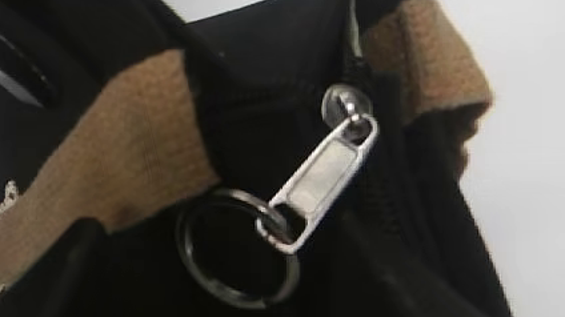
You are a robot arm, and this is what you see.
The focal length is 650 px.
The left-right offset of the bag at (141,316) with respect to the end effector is 0.016 m to the left.
